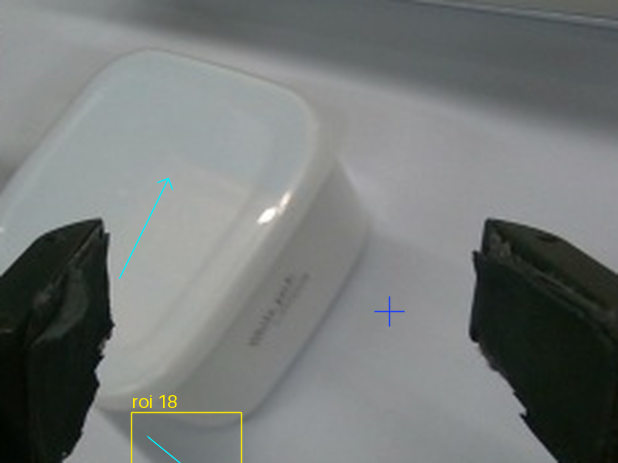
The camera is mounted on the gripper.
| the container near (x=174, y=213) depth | 17.4cm. |
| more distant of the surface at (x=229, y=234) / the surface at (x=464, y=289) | The surface at (x=464, y=289). |
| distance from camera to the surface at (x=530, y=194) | 20.4cm. |
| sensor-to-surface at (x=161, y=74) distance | 20.7cm. |
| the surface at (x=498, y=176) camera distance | 21.2cm. |
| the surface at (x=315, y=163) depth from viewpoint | 16.4cm. |
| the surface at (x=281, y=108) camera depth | 17.5cm. |
